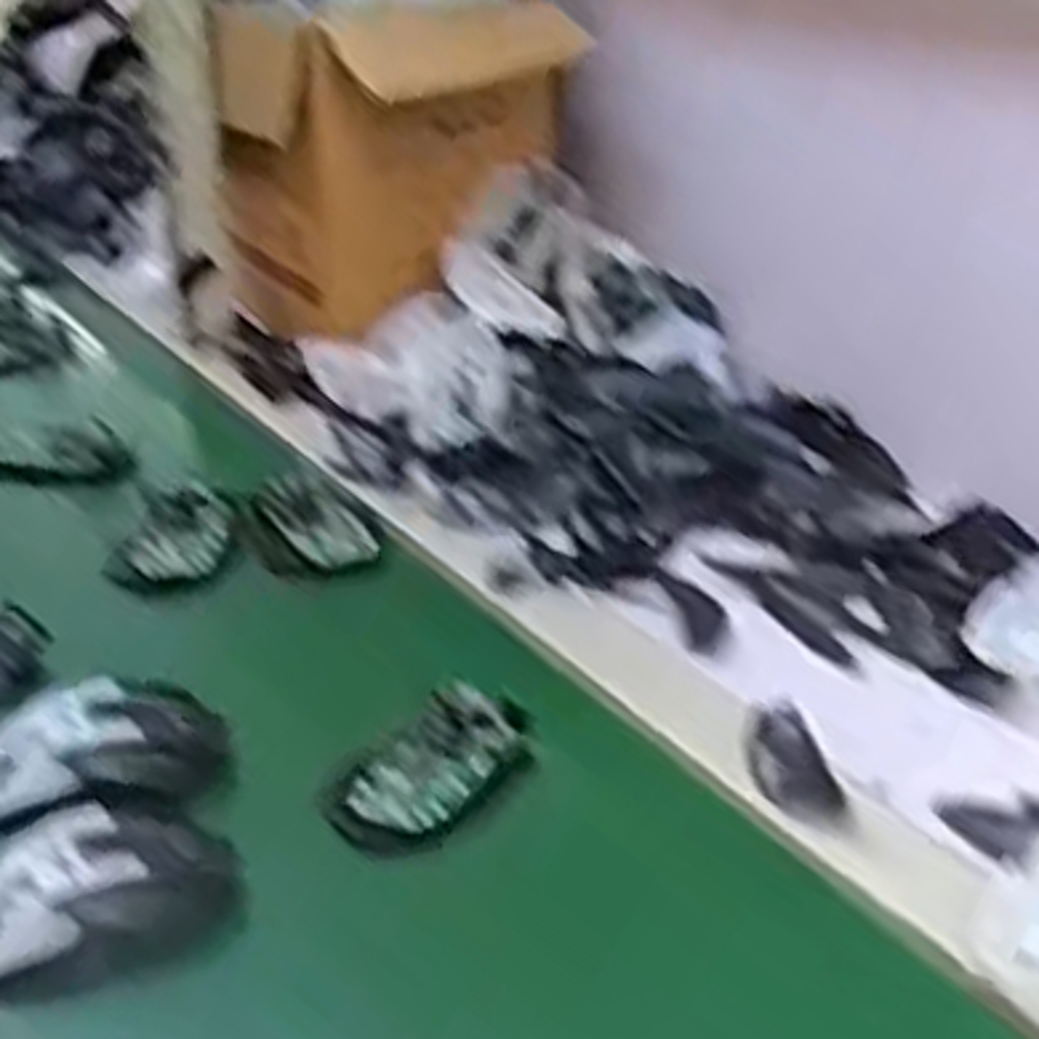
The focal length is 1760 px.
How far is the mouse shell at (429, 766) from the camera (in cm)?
80.5
